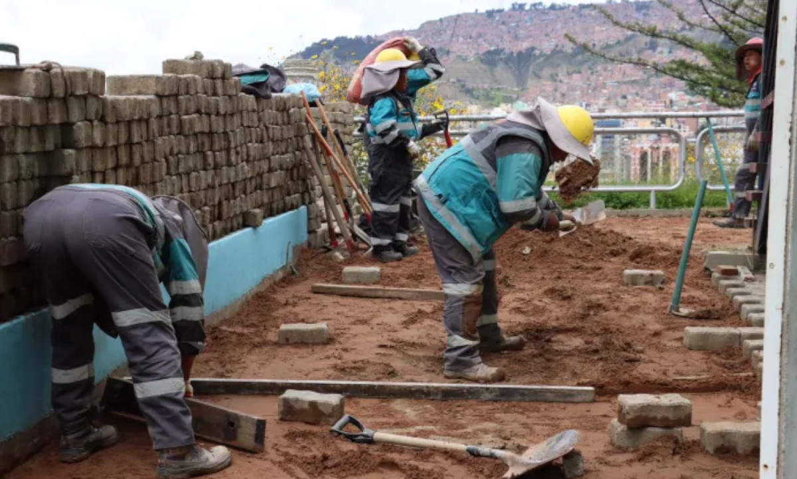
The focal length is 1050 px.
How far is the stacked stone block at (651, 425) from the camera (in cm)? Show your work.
Endpoints: (611, 421), (691, 421)
Physical size ≈ 38.7 cm
Size in the image = 691 − 611 = 80 px
Distance from the camera = focal length × physical size ÷ size in the image = 1050 × 38.7 ÷ 80 = 507.9 cm
